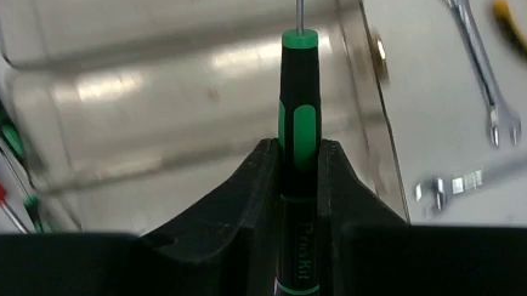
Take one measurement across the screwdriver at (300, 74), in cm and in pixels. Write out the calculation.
True span ≈ 1.1 cm
Opposite edges: (280, 74), (319, 74)
Apparent span = 319 - 280 = 39 px
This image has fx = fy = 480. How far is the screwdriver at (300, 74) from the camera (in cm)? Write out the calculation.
Depth = focal length · true span / apparent span = 480 · 1.1 / 39 = 13.5 cm
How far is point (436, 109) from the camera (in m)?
0.38
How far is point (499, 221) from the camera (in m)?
0.39
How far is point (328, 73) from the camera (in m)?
0.36
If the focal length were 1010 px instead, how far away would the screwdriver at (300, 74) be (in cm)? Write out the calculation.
Depth = focal length · true span / apparent span = 1010 · 1.1 / 39 = 28.5 cm
